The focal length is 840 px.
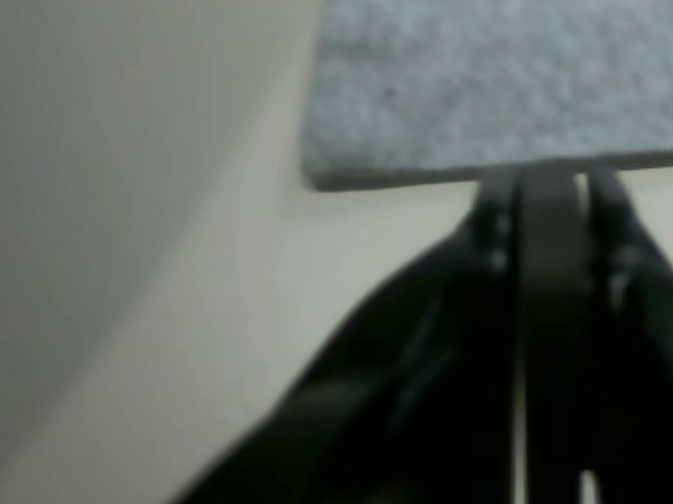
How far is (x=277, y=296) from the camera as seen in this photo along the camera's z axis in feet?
0.770

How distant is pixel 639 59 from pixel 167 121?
146mm

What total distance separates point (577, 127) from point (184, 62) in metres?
0.132

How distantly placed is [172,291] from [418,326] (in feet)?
0.560

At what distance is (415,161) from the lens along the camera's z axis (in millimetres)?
236

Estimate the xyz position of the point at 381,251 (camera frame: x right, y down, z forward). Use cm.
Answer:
(1.3, 0.0, 22.9)

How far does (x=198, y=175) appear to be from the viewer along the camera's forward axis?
265mm

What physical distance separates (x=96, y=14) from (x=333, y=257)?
142 millimetres

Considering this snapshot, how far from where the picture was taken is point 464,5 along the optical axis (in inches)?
10.16

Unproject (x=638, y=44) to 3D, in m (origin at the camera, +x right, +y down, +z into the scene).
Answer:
(0.087, -0.061, 0.232)

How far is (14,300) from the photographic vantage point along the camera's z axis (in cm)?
27.0

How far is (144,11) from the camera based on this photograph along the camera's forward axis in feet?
1.012

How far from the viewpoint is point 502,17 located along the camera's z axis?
0.252 metres

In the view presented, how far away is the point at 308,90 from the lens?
0.265m

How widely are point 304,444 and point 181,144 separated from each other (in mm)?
210

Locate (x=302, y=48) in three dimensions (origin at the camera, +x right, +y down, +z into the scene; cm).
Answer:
(-0.9, -6.4, 27.4)

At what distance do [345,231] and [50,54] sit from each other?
0.140m

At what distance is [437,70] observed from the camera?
24.9 centimetres
